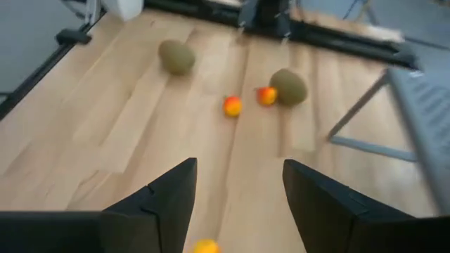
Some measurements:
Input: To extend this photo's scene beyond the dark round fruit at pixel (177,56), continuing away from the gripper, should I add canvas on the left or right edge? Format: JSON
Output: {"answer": "left"}
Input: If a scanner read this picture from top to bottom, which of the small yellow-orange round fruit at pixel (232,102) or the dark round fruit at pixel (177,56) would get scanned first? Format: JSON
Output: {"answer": "the dark round fruit"}
